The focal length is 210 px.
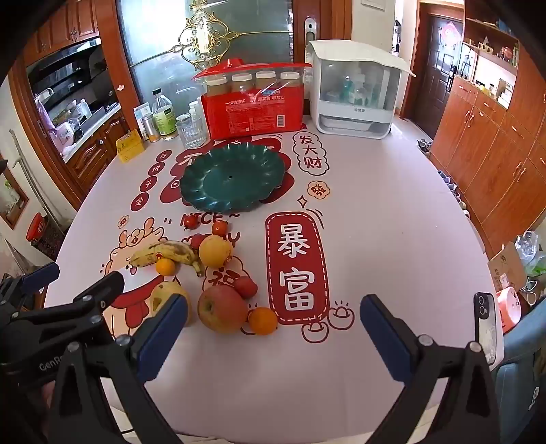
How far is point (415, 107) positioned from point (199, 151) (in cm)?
313.5

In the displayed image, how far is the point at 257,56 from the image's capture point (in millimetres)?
503

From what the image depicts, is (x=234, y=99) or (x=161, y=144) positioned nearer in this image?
(x=234, y=99)

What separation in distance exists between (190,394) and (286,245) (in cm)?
29.1

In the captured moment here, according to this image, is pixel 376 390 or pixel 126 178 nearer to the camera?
pixel 376 390

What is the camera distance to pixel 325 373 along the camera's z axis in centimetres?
23.6

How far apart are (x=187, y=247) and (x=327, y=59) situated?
0.526m

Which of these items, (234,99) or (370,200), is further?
(234,99)

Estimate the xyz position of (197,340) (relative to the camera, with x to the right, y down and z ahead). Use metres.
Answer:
(-0.114, 0.157, 0.268)

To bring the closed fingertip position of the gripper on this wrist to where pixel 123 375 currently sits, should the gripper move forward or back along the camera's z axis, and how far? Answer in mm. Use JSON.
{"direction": "back", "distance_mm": 83}

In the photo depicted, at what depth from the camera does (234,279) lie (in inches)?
12.77

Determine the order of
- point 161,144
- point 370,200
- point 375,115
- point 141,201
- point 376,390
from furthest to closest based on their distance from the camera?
1. point 161,144
2. point 375,115
3. point 141,201
4. point 370,200
5. point 376,390

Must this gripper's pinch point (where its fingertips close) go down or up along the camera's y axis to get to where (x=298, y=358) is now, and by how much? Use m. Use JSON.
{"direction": "down", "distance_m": 0.134}

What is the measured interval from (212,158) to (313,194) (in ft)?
0.883

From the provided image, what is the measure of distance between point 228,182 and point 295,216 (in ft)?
0.565

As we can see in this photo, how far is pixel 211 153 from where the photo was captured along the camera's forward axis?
49.1 centimetres

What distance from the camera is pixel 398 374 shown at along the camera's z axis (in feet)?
0.209

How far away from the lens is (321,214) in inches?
15.45

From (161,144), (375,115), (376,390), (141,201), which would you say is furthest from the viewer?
(161,144)

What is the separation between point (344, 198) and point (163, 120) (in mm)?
621

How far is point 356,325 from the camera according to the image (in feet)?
0.891

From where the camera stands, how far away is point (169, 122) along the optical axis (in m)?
0.571

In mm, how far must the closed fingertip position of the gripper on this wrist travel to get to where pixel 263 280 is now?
196

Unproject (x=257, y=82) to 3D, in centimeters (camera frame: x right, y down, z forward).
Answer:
(-4.4, -41.1, 45.0)

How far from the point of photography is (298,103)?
0.510 m

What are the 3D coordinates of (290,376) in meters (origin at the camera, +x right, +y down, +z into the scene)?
(0.023, 0.192, 0.237)

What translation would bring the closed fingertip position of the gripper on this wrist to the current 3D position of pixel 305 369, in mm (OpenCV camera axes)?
(43, 148, 112)
